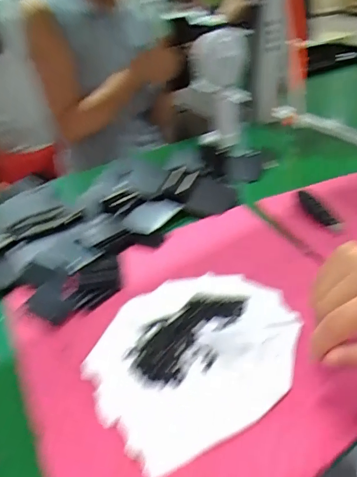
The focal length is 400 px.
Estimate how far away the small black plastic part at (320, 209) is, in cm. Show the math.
Edges: (297, 191), (334, 226)
Real size ≈ 6.7 cm
Size in the image = √((334 - 297)² + (226 - 191)²) = 51 px
Distance = focal length · real size / size in the image = 400 · 6.7 / 51 = 52.5 cm
